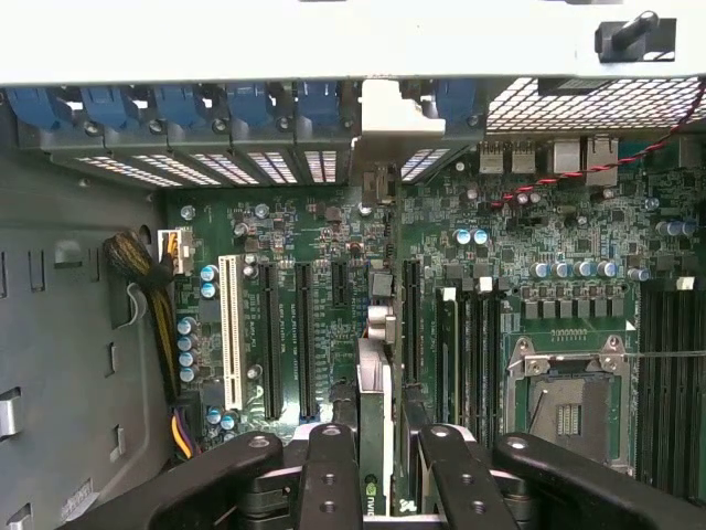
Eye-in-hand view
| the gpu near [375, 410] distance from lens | 13.3 centimeters |
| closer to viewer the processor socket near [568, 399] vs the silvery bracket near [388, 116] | the silvery bracket |
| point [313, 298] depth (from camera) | 25.1 centimeters |
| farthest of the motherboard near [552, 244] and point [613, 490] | the motherboard near [552, 244] |
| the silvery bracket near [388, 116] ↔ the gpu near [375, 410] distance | 8.6 centimeters |
